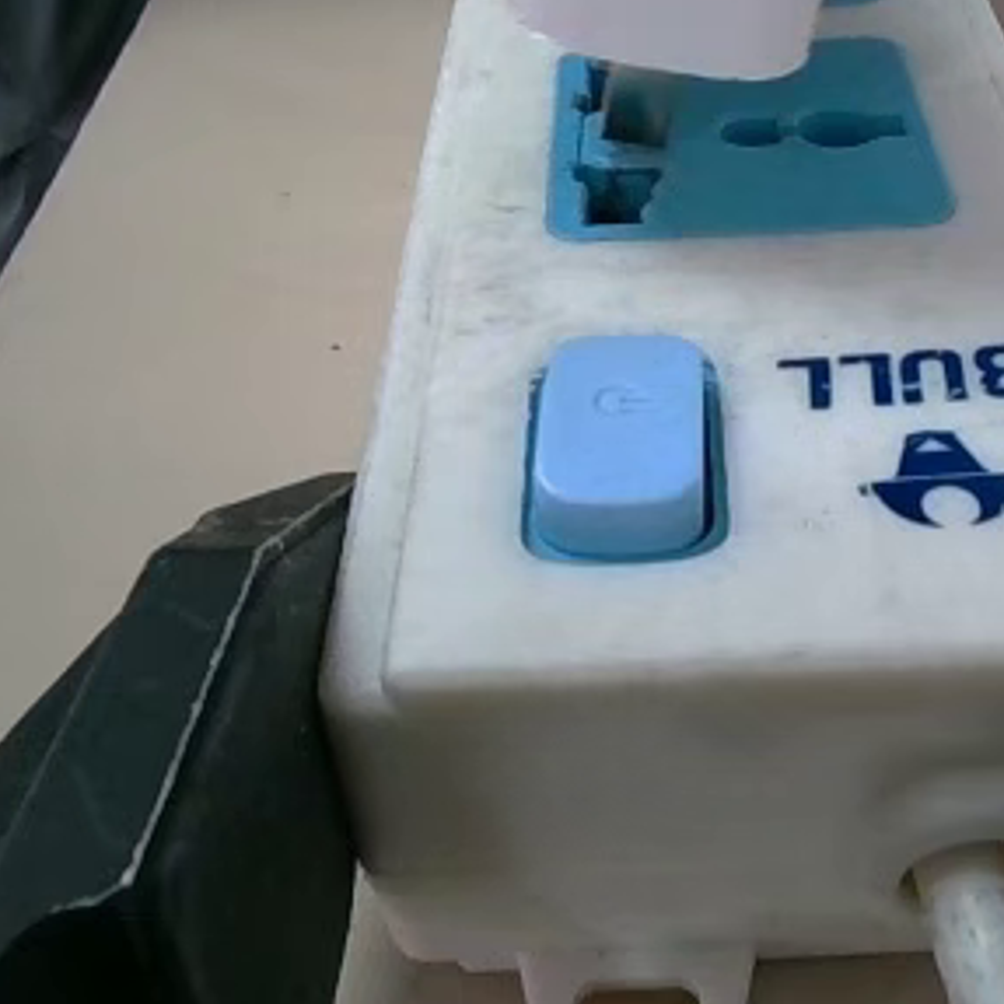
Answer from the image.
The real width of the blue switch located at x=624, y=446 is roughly 1.1 cm.
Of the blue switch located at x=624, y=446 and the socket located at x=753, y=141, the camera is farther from the socket.
